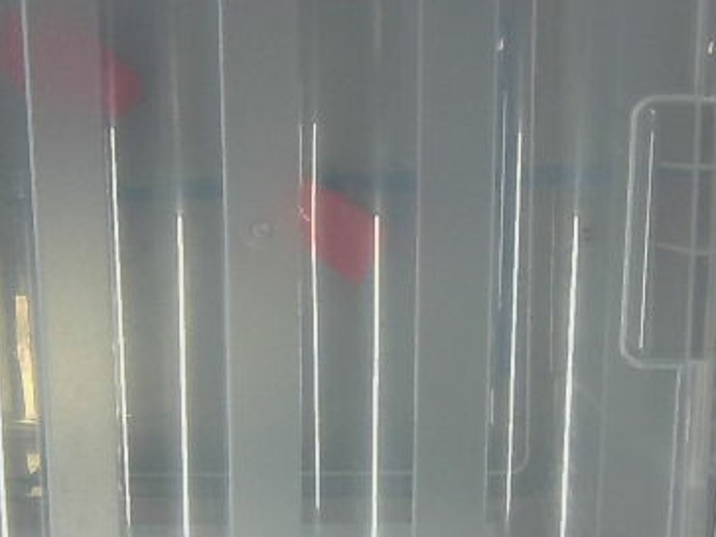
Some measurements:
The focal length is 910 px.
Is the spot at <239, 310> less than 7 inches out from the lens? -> No.
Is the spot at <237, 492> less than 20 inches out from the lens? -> Yes.
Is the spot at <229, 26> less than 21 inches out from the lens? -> Yes.
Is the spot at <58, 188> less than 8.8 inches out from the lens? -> No.
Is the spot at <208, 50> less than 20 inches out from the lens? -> Yes.
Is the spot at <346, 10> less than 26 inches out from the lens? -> Yes.
